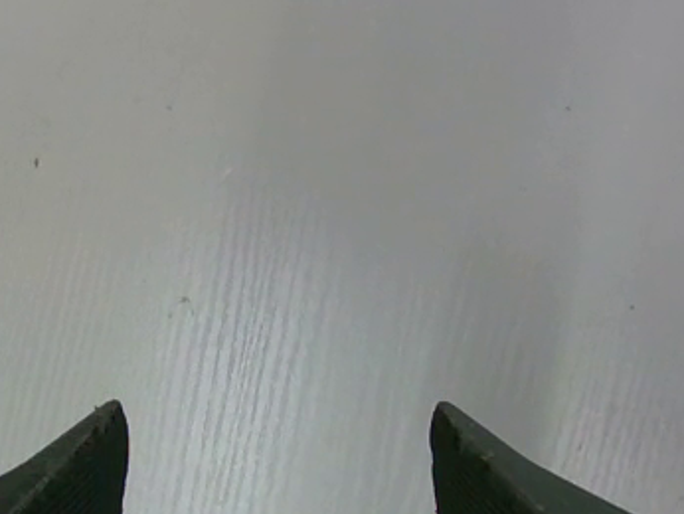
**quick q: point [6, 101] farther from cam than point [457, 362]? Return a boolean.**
True

